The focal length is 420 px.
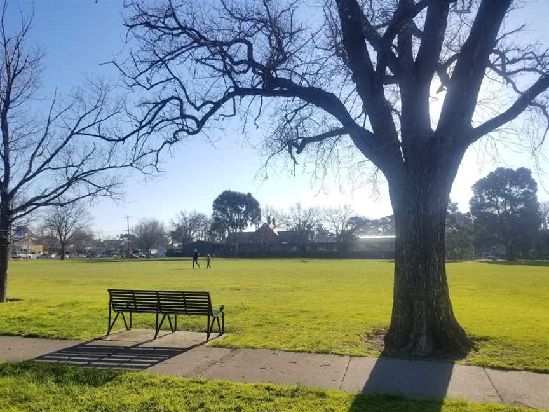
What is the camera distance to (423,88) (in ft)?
26.3

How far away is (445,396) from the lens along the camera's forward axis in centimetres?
494

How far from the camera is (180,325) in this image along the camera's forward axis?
31.7ft

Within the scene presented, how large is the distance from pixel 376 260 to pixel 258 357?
62374 mm

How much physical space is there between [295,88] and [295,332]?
4909 millimetres

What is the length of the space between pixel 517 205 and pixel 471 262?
13530 millimetres

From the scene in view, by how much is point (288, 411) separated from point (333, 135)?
5.73 meters

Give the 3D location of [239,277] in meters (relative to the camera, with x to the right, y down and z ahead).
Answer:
(-2.27, 4.61, 27.08)

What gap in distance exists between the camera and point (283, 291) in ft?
59.5

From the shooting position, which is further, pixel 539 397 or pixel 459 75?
pixel 459 75

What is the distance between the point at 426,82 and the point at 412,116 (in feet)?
2.29

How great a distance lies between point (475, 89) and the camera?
773cm

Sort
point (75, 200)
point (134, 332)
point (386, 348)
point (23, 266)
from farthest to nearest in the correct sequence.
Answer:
1. point (23, 266)
2. point (75, 200)
3. point (134, 332)
4. point (386, 348)

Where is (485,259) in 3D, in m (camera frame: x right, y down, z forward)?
(36.51, 9.31, 72.81)

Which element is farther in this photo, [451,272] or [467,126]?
[451,272]

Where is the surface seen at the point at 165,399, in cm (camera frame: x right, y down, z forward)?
(-123, 218, 473)

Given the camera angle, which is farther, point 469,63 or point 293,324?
point 293,324

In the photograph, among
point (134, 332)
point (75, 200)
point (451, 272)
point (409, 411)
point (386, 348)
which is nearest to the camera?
point (409, 411)

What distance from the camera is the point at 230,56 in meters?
8.52

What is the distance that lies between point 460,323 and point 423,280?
3367 mm

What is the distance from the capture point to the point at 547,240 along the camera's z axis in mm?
67375

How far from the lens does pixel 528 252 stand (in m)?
68.8

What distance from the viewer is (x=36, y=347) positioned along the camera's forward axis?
24.4 ft
